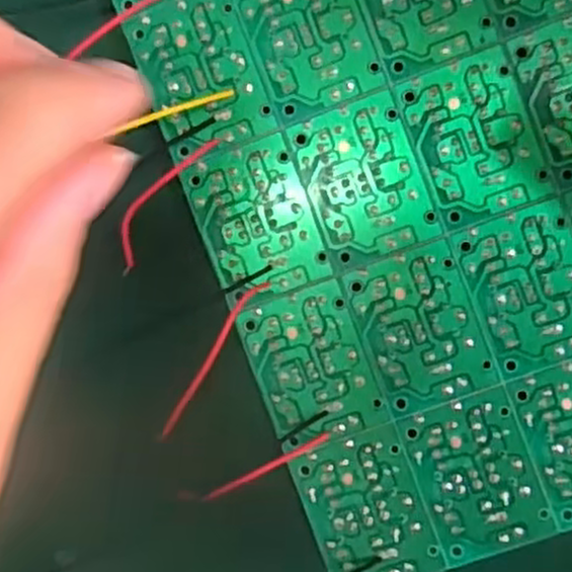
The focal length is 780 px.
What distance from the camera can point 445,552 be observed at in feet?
0.575

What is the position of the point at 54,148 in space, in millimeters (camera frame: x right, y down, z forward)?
(-31, -18, 105)

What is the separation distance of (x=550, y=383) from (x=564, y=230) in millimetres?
33

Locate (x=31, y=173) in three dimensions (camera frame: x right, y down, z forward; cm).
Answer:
(-3.2, -1.5, 10.2)

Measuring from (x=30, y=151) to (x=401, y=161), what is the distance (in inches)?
3.50

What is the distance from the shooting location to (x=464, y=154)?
6.50 inches

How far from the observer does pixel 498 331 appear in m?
0.168

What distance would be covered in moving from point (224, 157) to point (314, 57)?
0.030 meters

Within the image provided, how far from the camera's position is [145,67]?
17.3 centimetres

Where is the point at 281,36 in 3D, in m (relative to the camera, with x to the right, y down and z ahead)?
(-0.001, -0.055, 0.168)

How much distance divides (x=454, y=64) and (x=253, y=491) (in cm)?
11.7

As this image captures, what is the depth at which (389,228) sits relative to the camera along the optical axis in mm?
170

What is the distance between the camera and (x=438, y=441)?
173 mm

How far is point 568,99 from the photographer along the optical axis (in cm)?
16.0

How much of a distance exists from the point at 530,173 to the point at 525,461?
6.3 cm

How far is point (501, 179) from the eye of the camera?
0.540 feet

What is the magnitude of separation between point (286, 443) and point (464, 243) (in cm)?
6.0

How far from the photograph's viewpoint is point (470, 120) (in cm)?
16.4
